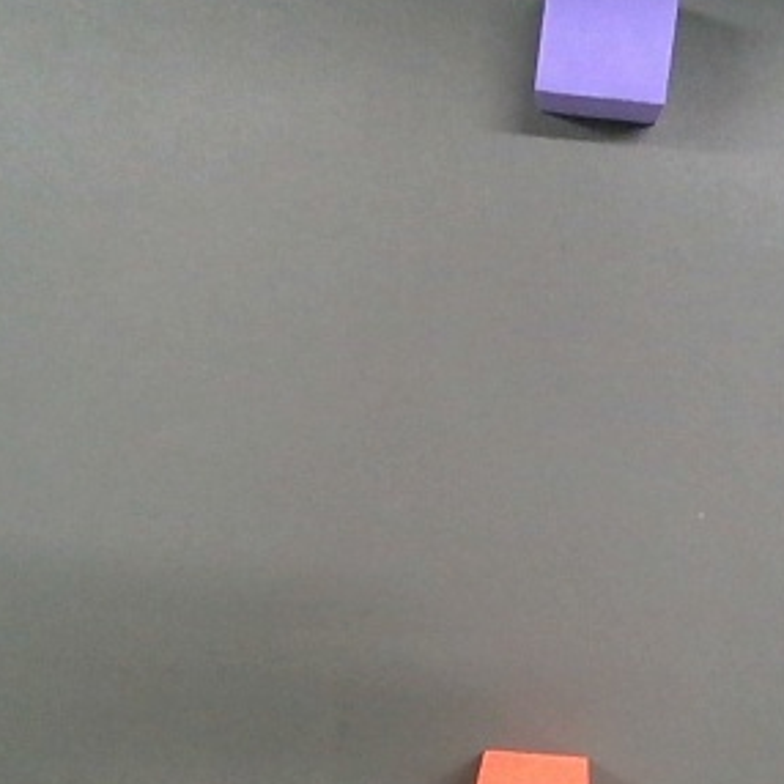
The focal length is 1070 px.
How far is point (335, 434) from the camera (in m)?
0.59
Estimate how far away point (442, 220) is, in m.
0.56
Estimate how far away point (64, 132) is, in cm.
56.7
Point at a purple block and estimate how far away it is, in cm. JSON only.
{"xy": [607, 9], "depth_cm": 48.3}
